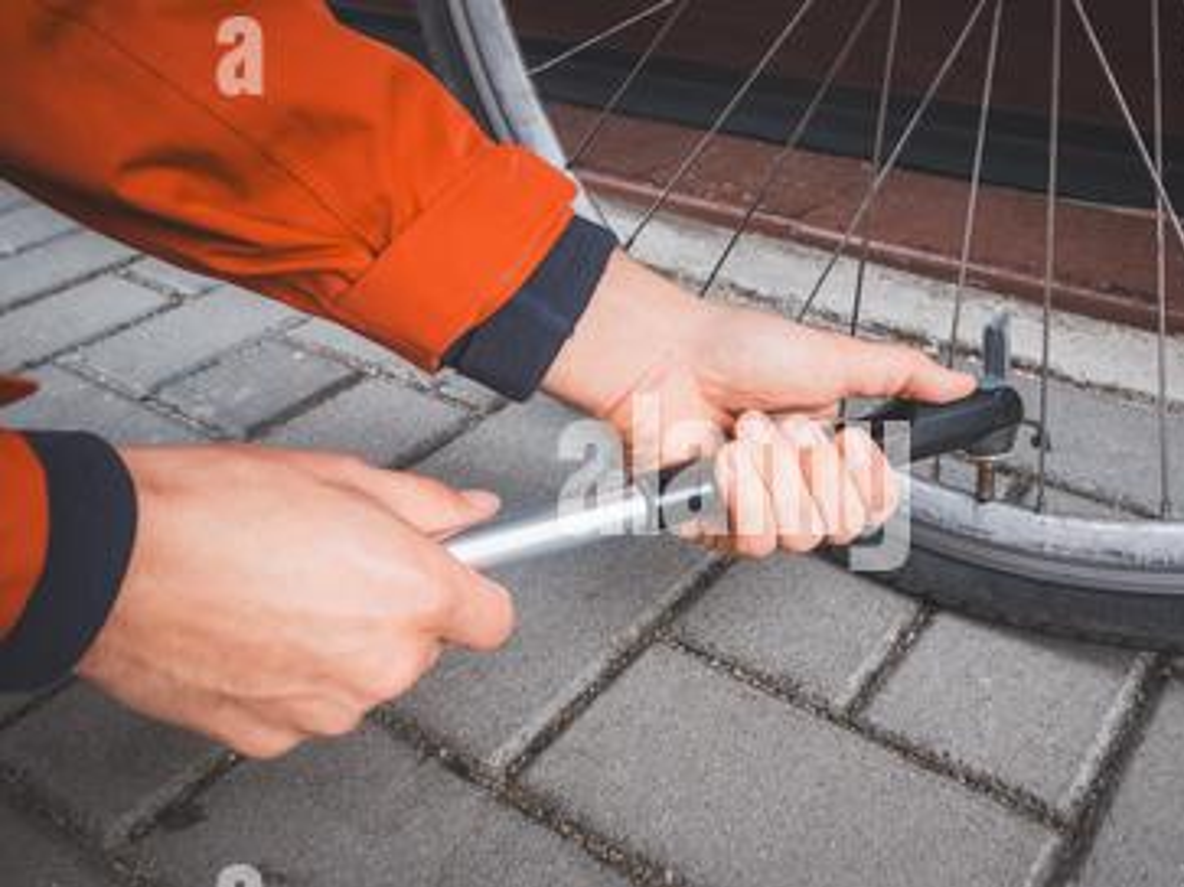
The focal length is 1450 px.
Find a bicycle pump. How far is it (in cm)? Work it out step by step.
Position in the image: (699, 484)
Opposite edges: (458, 556), (1019, 399)
Apparent span = √((1019 − 458)² + (556 − 399)²) = 583 px
Real span ≈ 22.9 cm
Distance from the camera = focal length × real span ÷ apparent span = 1450 × 22.9 ÷ 583 = 57.0 cm
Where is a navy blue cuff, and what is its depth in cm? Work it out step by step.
Position in the image: (536, 314)
Opposite edges: (481, 383), (605, 229)
Apparent span = √((605 − 481)² + (383 − 229)²) = 198 px
Real span ≈ 8.0 cm
Distance from the camera = focal length × real span ÷ apparent span = 1450 × 8.0 ÷ 198 = 58.6 cm
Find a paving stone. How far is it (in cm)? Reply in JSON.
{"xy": [399, 872], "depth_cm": 59.7}
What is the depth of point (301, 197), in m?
0.548
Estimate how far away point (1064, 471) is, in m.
0.783
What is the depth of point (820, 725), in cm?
65.0
